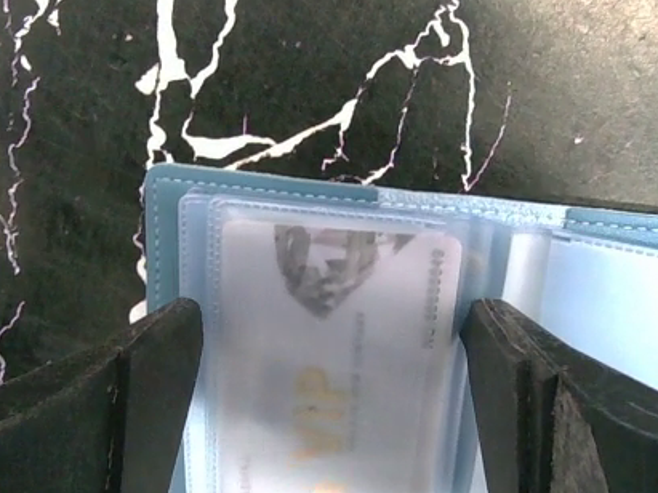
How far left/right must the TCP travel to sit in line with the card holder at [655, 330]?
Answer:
Right: 0.074 m
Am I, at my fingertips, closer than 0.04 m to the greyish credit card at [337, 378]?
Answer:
Yes
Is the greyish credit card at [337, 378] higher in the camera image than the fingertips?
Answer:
No
